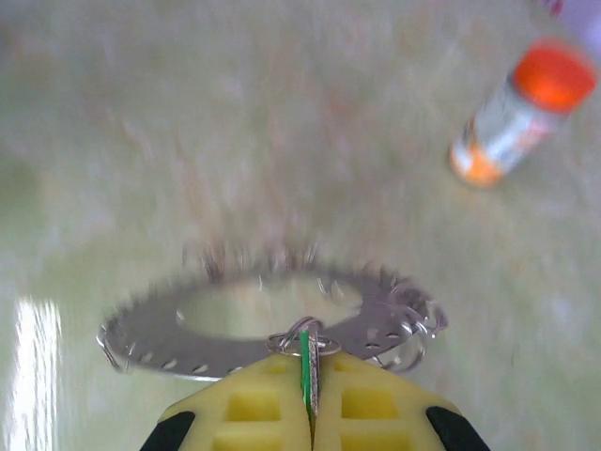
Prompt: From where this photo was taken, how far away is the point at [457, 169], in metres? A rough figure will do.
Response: 0.32 metres

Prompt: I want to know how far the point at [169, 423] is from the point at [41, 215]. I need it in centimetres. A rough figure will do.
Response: 23 centimetres

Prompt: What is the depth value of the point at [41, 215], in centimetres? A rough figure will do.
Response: 23 centimetres

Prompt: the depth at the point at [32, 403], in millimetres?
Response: 183 millimetres

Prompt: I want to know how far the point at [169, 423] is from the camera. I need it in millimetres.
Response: 61 millimetres

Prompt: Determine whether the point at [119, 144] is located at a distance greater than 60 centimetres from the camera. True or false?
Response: false

